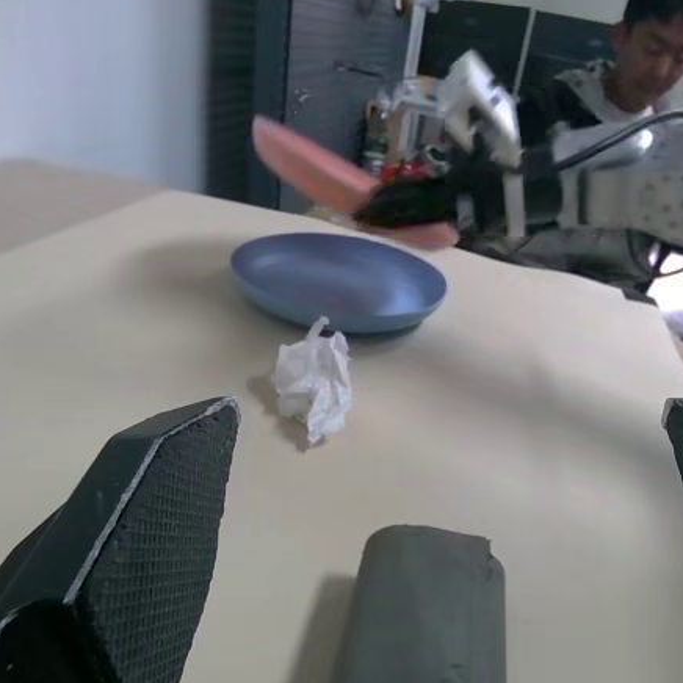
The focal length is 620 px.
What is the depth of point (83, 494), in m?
0.067
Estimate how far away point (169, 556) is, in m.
0.074
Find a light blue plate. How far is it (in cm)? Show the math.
Pixel: (337, 281)
Edge pixels: (232, 269), (443, 297)
Span in pixels = √((443 − 232)² + (297 − 269)²) = 213 px
Physical span ≈ 17.9 cm
Distance = focal length × physical span ÷ span in pixels = 620 × 17.9 ÷ 213 = 52.1 cm
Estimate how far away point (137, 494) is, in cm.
6.7
